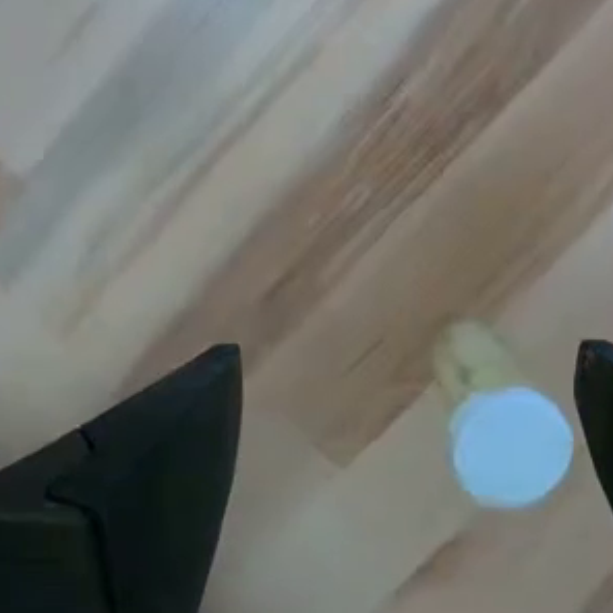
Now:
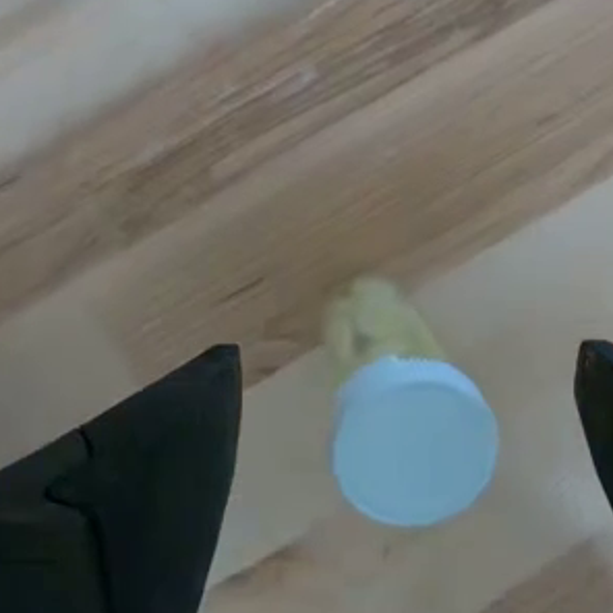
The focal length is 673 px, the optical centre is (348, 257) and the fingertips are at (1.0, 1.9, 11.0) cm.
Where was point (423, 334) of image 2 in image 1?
[506, 359]
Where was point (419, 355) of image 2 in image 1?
[506, 376]
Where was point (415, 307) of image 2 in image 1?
[497, 337]
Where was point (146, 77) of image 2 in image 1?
[255, 228]
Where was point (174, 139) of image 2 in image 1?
[286, 264]
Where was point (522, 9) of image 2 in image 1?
[513, 90]
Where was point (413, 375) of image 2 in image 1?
[503, 392]
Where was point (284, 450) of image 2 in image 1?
[428, 464]
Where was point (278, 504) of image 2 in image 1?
[435, 506]
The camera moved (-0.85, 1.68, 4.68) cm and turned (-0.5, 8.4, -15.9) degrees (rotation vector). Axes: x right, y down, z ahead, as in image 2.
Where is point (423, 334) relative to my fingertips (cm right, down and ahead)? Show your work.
Same point in image 1: (506, 359)
Lens distortion: small
Corrected for the turn = (506, 359) rotated by (0.5, -8.4, 15.9) degrees = (374, 376)
Disparity in x = 374 - 423 = -49 px
Pixels from centre = 374 - 348 = 26 px
Depth = (focal length * move right - pixels from centre * move ahead) / disparity = (673 * (-0.85) - 26 * 4.68) / (-49) = (-572.05 - 121.68) / (-49) = -693.73 / (-49) = 14.2 cm
Right of the camera = (x - centre x) * depth / focal length = (423 - 348) * 14.2 / 673 = 1.6 cm
Down from the camera = (y - centre y) * depth / focal length = (334 - 257) * 14.2 / 673 = 1.6 cm
From the fingertips = (right, down, depth) - fingertips = (1.6, 1.6, 14.2) - (1.0, 1.9, 11.0) = (0.6, -0.3, 3.2) cm
Between the fingers? no
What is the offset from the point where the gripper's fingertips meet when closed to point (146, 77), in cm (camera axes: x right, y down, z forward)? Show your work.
Same point in image 1: (255, 228)
Lens distortion: small
Corrected for the turn = (255, 228) rotated by (0.5, -8.4, 15.9) degrees = (166, 182)
Disparity in y = 182 - 77 = 105 px
Pixels from centre = 182 - 257 = -75 px
Depth = (focal length * move down - pixels from centre * move ahead) / disparity = (673 * 1.68 - (-75) * 4.68) / 105 = (1130.64 - (-351)) / 105 = 1481.64 / 105 = 14.1 cm
Right of the camera = (x - centre x) * depth / focal length = (146 - 348) * 14.1 / 673 = -4.2 cm
Down from the camera = (y - centre y) * depth / focal length = (77 - 257) * 14.1 / 673 = -3.8 cm
From the fingertips = (right, down, depth) - fingertips = (-4.2, -3.8, 14.1) - (1.0, 1.9, 11.0) = (-5.2, -5.7, 3.1) cm
Between the fingers? no
